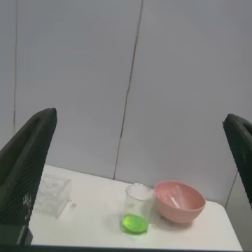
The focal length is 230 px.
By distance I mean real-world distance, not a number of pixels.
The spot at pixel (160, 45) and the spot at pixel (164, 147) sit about 32.4 centimeters from each other.
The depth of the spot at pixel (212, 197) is 78.9 centimeters.
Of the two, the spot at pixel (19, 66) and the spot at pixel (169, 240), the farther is the spot at pixel (19, 66).
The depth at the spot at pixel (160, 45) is 67.9 centimeters.
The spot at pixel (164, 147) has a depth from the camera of 76.3 centimeters.
